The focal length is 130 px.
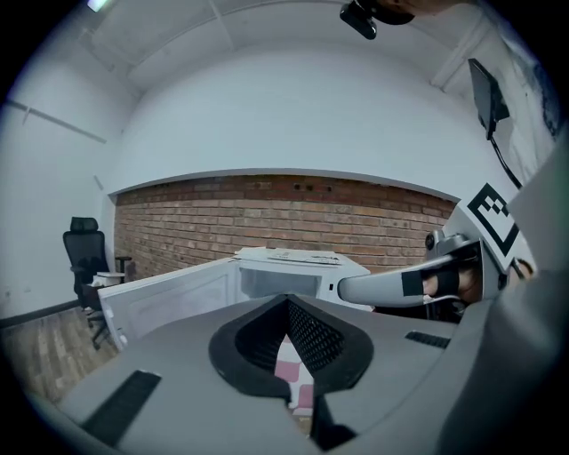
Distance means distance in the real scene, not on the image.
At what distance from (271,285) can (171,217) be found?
95.1 centimetres

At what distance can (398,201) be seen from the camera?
0.701 metres

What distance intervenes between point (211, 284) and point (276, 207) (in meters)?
0.568

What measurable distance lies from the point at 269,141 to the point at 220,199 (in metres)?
0.477

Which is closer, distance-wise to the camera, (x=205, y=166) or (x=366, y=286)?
(x=366, y=286)

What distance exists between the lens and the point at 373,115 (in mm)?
578

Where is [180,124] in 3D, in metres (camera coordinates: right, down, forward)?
(-0.830, -0.832, 0.741)

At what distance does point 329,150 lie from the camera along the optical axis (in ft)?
2.030

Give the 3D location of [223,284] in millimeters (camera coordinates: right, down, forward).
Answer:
(-183, 167, 367)

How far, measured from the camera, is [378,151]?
0.585 m

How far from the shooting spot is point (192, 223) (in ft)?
2.814

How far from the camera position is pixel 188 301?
0.244m

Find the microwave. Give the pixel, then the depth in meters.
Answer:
(299, 271), 0.407 meters

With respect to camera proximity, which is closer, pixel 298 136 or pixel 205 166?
pixel 298 136

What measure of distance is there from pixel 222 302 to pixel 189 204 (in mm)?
822

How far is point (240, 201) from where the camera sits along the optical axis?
81.6 cm

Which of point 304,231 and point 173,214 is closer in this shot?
point 304,231

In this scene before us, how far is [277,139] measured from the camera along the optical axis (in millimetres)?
650
